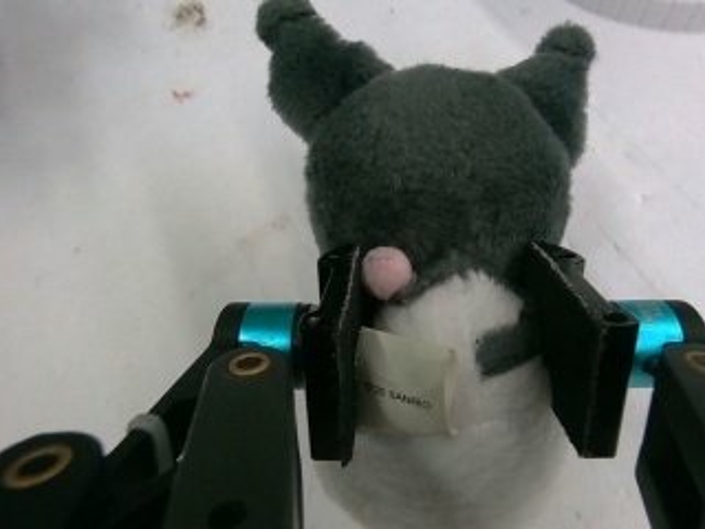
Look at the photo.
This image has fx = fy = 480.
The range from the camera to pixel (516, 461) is 8.9 cm.
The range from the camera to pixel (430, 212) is 9.4 cm.
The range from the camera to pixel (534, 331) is 9.3 cm.
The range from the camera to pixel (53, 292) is 20.4 cm.
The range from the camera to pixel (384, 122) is 9.9 cm.
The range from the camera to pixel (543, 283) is 9.0 cm.
